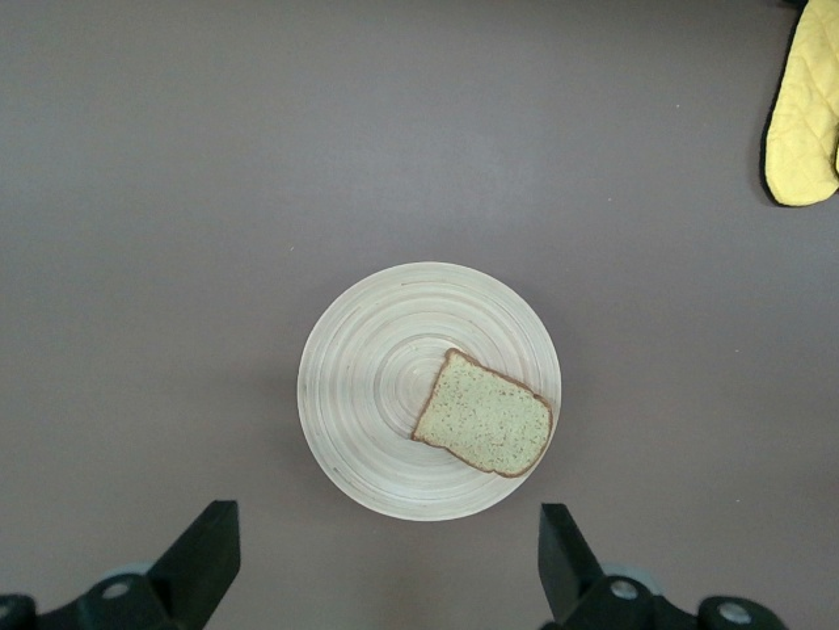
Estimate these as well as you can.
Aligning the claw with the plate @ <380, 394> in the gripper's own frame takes 4.1 cm to the left and 6.3 cm down.
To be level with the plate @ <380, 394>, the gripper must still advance 43.2 cm.
